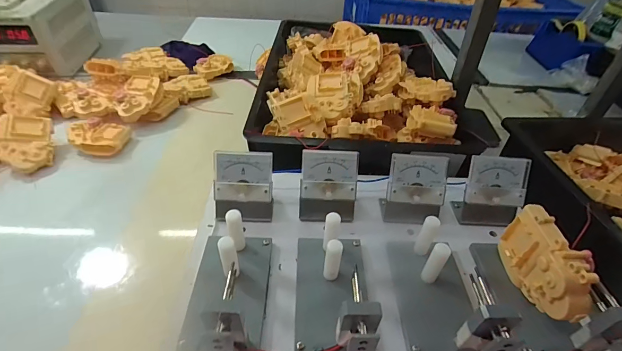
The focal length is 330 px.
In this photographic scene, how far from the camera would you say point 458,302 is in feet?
1.002

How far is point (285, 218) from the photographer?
15.57 inches

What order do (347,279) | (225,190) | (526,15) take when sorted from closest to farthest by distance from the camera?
1. (347,279)
2. (225,190)
3. (526,15)

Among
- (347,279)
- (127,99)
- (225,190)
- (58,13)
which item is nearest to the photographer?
(347,279)

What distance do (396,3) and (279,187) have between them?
3.336 feet

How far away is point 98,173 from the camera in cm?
52.9

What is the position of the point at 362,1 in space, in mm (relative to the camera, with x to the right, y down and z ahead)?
(197, -666, 1254)

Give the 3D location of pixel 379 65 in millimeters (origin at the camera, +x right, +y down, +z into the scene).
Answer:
(127, -205, 609)

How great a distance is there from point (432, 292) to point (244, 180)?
0.747 feet

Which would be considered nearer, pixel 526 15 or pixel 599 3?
pixel 599 3

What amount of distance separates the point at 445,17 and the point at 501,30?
26.5 centimetres

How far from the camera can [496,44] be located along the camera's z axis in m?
1.129

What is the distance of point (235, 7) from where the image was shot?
7.899 feet

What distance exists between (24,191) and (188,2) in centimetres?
222.4

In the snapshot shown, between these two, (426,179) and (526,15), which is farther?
(526,15)

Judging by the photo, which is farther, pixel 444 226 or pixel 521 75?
pixel 521 75

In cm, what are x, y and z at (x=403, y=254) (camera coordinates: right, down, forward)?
(10.1, 8.6, 35.7)

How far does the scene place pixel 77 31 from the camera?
0.769 meters

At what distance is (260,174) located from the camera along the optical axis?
0.367 m

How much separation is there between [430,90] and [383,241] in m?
0.296

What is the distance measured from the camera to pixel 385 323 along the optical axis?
0.307m

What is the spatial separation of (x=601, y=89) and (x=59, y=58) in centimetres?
112.9

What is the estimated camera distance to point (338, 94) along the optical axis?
0.527 m
